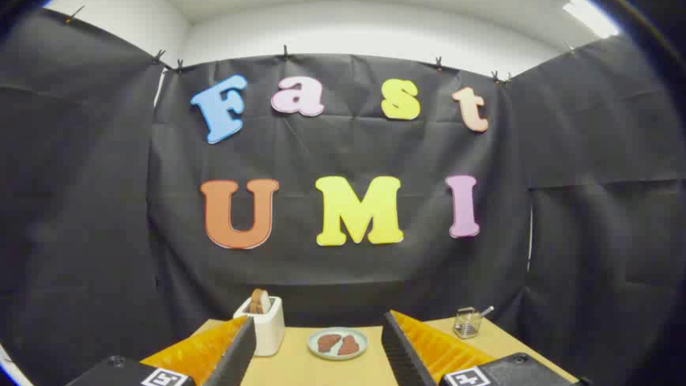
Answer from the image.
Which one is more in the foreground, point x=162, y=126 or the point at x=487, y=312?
The point at x=487, y=312.
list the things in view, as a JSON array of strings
["white toaster-like container with brown slices", "light round plate", "brown food-like pieces", "small clear or wire container with a handle-like stick", "light wooden table", "black cloth backdrop", "colorful letters", "clips", "orange and black gripper fingers", "black-and-white square markers", "ceiling light"]
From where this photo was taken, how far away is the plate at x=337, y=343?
~0.703 meters.
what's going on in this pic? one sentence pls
A two-finger gripper setup with orange pads faces a light wooden table holding a white toaster-like container, a plate of brown pieces and a small clear container, with colorful letters reading "Fast UMI" on a black cloth backdrop.
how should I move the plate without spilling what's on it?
Grip it by the rim, keep it level and move it slowly so the brown pieces don't slide off.
